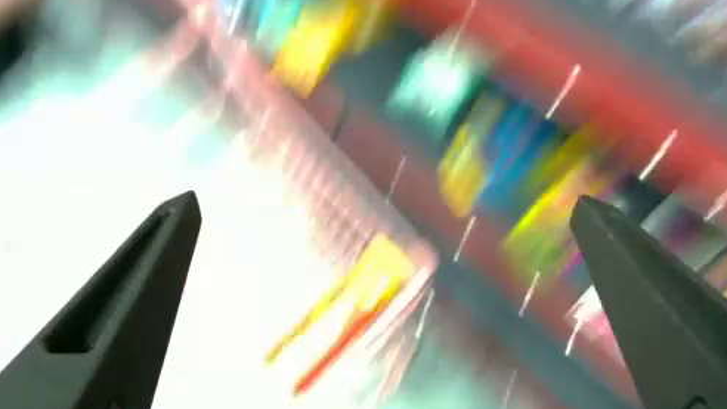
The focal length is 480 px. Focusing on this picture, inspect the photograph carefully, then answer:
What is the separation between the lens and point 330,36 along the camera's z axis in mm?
913

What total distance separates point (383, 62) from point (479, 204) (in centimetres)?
32.1

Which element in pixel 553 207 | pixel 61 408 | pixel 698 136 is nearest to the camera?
pixel 61 408

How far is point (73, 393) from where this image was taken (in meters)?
0.07

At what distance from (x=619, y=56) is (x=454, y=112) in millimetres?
452

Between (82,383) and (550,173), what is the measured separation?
0.77m

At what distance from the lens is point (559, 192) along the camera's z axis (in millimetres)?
745

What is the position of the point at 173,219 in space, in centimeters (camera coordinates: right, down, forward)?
(-4.3, 0.3, 10.8)

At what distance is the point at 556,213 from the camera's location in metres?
0.73

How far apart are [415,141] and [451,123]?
6.7 centimetres

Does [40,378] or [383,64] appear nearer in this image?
[40,378]

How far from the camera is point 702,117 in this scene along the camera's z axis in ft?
1.20

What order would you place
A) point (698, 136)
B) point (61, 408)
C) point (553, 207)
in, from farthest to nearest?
point (553, 207) → point (698, 136) → point (61, 408)

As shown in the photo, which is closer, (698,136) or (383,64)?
(698,136)

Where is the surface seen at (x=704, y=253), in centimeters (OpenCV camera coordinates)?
(47.5, 6.9, 68.4)

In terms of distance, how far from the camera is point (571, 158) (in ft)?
2.49

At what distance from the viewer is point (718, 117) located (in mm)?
360

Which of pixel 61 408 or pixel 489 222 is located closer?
pixel 61 408

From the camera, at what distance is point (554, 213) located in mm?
734

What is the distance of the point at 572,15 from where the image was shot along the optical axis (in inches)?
16.20

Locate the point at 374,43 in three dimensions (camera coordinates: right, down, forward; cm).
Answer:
(2.1, -29.5, 90.8)

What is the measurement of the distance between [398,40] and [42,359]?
2.948 ft

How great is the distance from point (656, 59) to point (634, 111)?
1.57 inches
